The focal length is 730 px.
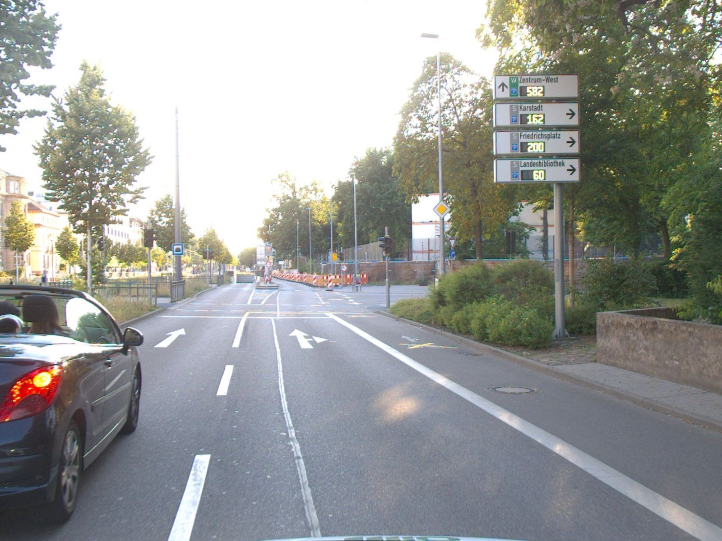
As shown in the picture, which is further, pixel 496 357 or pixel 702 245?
pixel 496 357

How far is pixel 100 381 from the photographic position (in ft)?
17.0

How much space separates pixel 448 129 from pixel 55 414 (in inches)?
988

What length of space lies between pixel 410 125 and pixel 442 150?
7.57 ft

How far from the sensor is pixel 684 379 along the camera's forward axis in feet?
31.4

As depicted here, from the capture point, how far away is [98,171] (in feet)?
70.1

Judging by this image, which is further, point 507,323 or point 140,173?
point 140,173

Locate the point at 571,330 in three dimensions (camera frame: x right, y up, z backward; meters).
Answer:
(4.81, -1.31, -16.65)

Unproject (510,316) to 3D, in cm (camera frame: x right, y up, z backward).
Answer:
(303, -88, -1476)

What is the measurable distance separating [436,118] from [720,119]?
10.5 metres

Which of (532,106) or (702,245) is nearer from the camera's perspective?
(702,245)

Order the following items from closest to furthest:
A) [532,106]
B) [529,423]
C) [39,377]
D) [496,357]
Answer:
[39,377] → [529,423] → [496,357] → [532,106]

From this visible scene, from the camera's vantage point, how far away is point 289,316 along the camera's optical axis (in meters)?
26.2

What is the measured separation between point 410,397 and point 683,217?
534 cm

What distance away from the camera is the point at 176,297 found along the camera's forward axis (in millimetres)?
35922

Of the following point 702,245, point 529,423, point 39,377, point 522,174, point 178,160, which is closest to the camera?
point 39,377

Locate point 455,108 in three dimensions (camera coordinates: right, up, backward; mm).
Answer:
(3277, 5390, -25349)

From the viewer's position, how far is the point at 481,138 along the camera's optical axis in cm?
2579

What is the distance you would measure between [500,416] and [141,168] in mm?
16485

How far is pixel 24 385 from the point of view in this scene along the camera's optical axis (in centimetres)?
389

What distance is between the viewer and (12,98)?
471 inches

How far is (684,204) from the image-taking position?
10.3 m

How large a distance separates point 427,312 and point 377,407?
14295 millimetres
